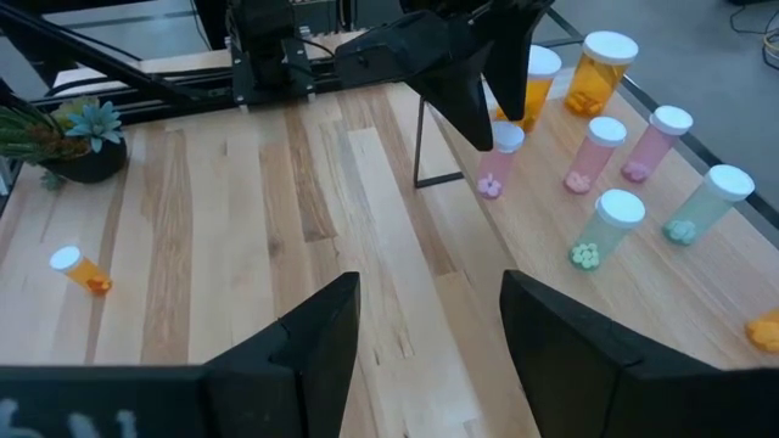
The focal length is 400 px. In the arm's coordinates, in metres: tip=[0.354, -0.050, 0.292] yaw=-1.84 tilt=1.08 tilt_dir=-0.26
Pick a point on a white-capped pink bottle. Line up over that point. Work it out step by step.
White-capped pink bottle: at (497, 158)
Spot straight below the gripper: below the image
Gap right in the image ≈ 0.061 m
Gap up in the image ≈ 0.169 m
Image right, in the arm's axes = (cos(yaw), sin(yaw)) = (cos(-1.84), sin(-1.84)) = (-0.266, -0.964)
Image up, in the arm's axes = (-sin(yaw), cos(yaw)) = (0.964, -0.266)
Move = gap right × image right + gap up × image up = 0.061 × (-0.266, -0.964) + 0.169 × (0.964, -0.266) = (0.147, -0.104) m
New position = tip + move = (0.354, -0.050) + (0.147, -0.104) = (0.501, -0.154) m
Distance to move = √(0.147² + (-0.104)²) = 0.180 m
Lined up before moving (within 0.02 m)? 0.180 ≥ 0.02, so no
